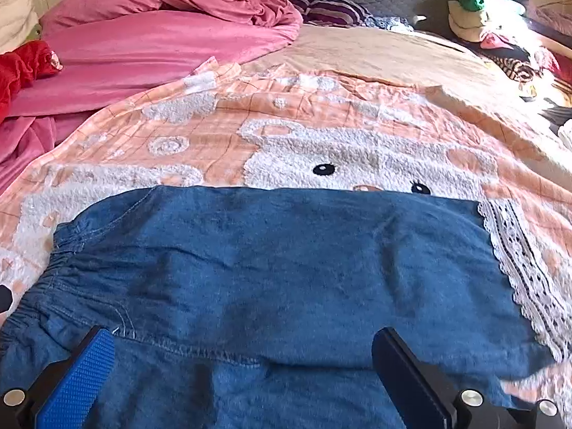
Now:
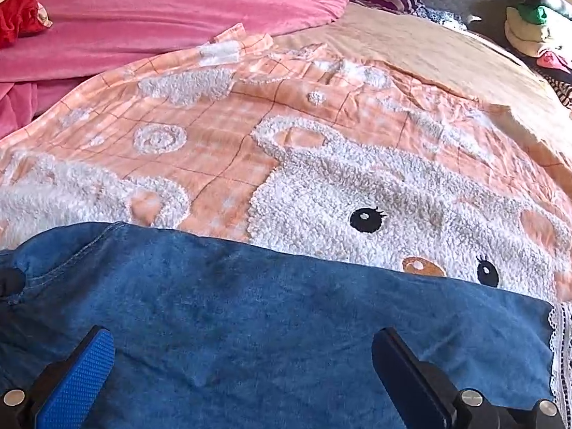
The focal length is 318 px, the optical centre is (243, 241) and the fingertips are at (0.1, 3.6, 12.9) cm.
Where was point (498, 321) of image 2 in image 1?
[429, 209]
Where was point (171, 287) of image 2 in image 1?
[202, 213]
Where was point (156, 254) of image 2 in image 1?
[189, 197]
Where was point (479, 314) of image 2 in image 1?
[411, 205]
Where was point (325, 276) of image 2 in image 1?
[299, 195]
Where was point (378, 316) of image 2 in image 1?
[337, 212]
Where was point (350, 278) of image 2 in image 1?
[316, 194]
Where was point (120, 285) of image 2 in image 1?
[169, 215]
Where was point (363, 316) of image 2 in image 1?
[328, 213]
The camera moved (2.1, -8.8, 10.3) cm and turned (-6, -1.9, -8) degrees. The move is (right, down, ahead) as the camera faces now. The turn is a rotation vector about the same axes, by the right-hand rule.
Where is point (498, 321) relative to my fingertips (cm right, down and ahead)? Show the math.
Match in image 1: (429, 209)
Lens distortion: too large to triangulate
Depth: about 16.1 cm
Right of the camera: about 17.5 cm
Down from the camera: about 5.5 cm
Offset = (right, down, depth) - fingertips = (17.5, 5.5, 16.1) - (0.1, 3.6, 12.9) = (17.4, 1.9, 3.2) cm
Between the fingers? no
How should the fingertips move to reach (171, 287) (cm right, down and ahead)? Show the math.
Match in image 1: (202, 213)
Lens distortion: small
Corrected for the turn = (202, 213) rotated by (6, 1.9, 8) degrees = (219, 174)
Shift in y = 174 - 287 = -113 px
Pixels from centre = 174 - 241 = -67 px
Depth = (focal length * move down - pixels from centre * move ahead) / shift = (318 * (-8.8) - (-67) * 10.3) / (-113) = (-2798.4 - (-690.1)) / (-113) = -2108.3 / (-113) = 18.7 cm
Right of the camera = (x - centre x) * depth / focal length = (171 - 243) * 18.7 / 318 = -4.2 cm
Down from the camera = (y - centre y) * depth / focal length = (287 - 241) * 18.7 / 318 = 2.7 cm
Offset = (right, down, depth) - fingertips = (-4.2, 2.7, 18.7) - (0.1, 3.6, 12.9) = (-4.3, -0.9, 5.8) cm
Between the fingers? no
